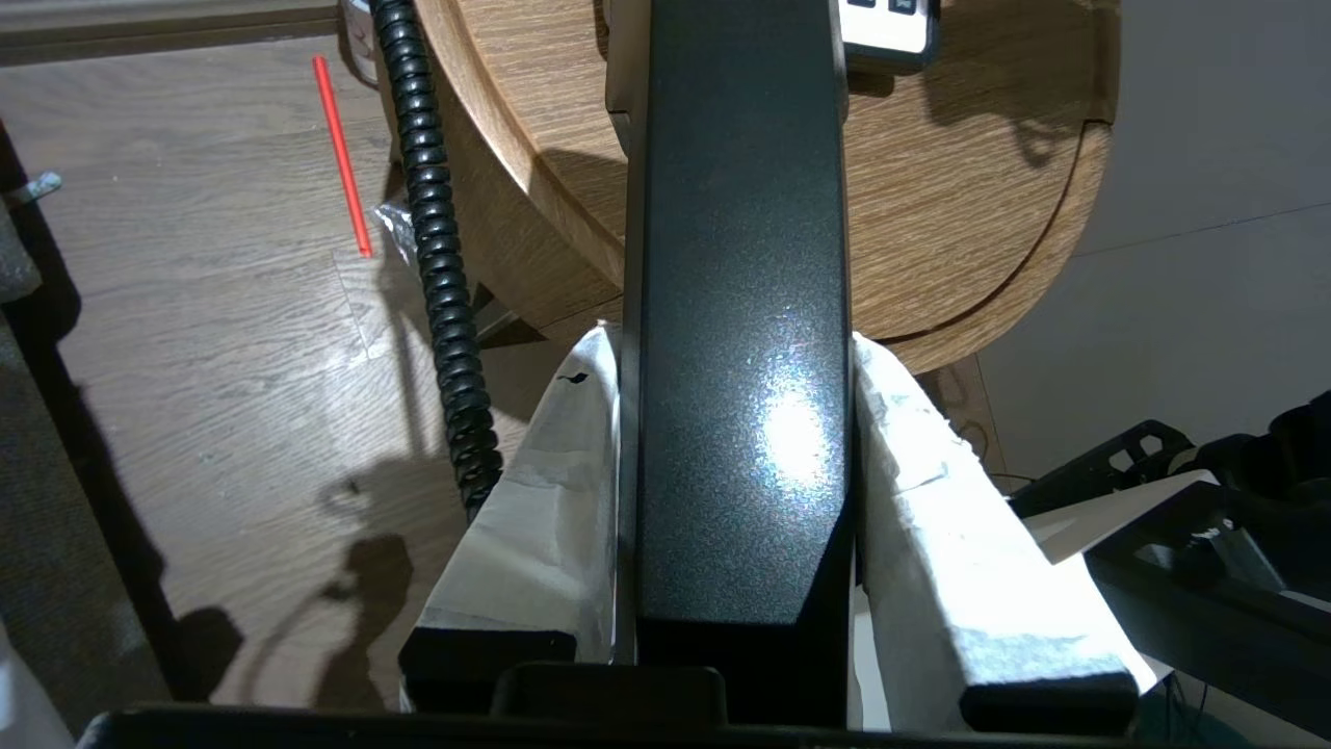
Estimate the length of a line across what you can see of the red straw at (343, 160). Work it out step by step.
True span ~ 24.2 cm
Endpoints: (317, 55), (367, 257)
Apparent span = sqrt((367 - 317)**2 + (257 - 55)**2) = 208 px
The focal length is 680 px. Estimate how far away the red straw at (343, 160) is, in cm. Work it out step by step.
Depth = focal length * true span / apparent span = 680 * 24.2 / 208 = 79.1 cm
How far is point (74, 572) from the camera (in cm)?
52.0
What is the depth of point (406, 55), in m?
0.245
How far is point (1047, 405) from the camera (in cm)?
108.4
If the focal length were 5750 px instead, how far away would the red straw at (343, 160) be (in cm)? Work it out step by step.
Depth = focal length * true span / apparent span = 5750 * 24.2 / 208 = 669.0 cm
